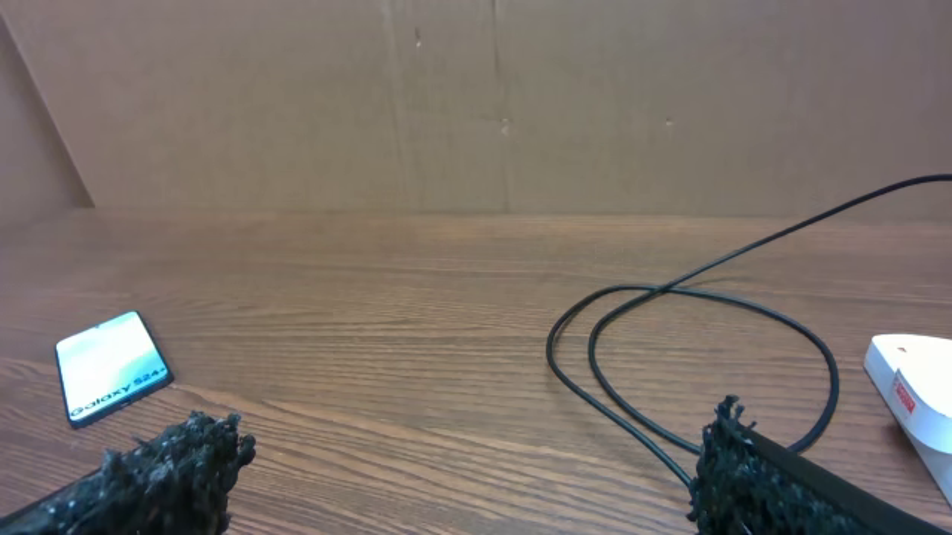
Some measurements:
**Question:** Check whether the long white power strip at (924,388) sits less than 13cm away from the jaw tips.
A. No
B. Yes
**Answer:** A

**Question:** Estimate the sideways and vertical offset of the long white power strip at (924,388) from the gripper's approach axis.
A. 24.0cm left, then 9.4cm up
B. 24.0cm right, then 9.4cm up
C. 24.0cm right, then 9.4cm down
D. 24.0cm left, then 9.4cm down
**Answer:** C

